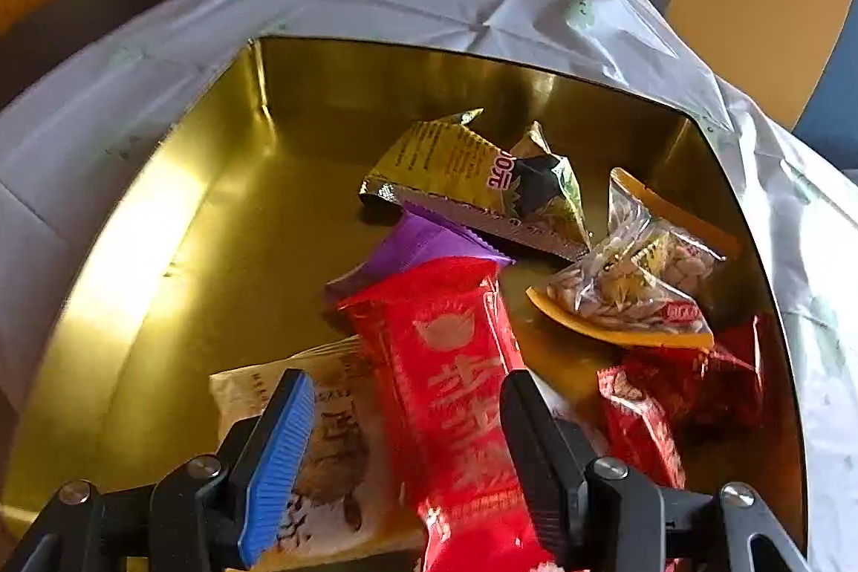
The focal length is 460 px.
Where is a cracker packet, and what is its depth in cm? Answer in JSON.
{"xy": [521, 192], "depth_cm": 20.7}
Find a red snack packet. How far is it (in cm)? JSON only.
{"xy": [434, 327], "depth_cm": 14.9}
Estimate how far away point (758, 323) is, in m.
0.153
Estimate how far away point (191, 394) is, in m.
0.168
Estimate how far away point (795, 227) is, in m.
0.260
